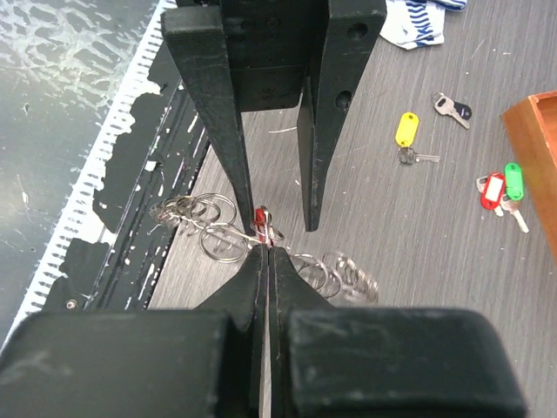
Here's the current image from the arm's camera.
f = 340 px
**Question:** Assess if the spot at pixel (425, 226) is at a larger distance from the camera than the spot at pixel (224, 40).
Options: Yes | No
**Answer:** Yes

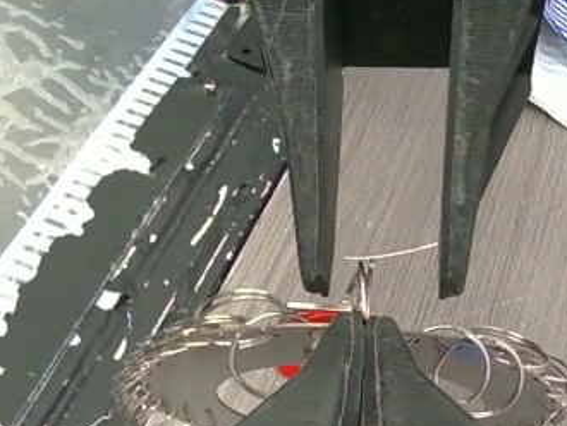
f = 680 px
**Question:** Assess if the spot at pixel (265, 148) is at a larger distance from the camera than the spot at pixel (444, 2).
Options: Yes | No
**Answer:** Yes

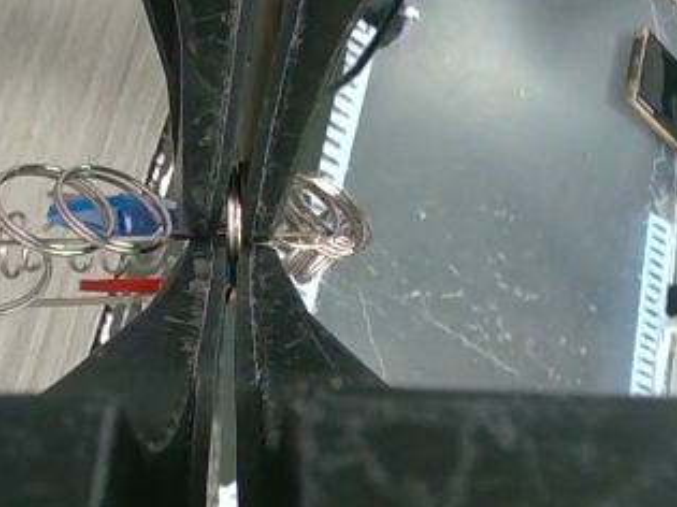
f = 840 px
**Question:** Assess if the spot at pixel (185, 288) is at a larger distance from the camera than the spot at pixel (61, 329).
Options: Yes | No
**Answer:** No

